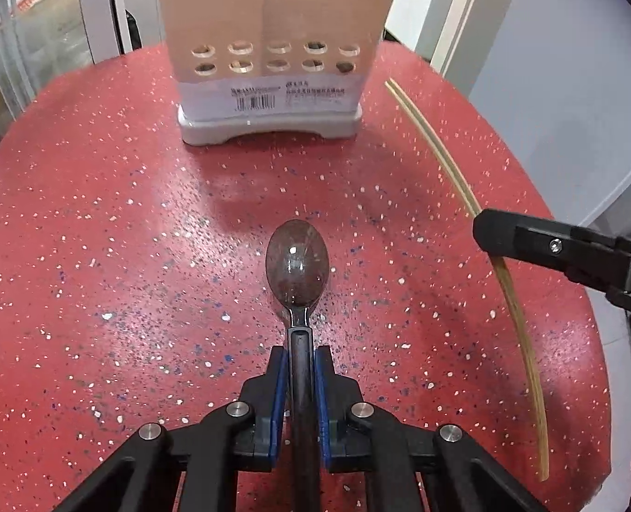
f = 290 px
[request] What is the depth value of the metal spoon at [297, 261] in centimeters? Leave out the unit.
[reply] 13.6
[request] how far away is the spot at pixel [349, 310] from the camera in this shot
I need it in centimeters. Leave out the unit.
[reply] 15.4
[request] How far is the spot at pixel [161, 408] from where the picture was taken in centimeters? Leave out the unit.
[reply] 11.2
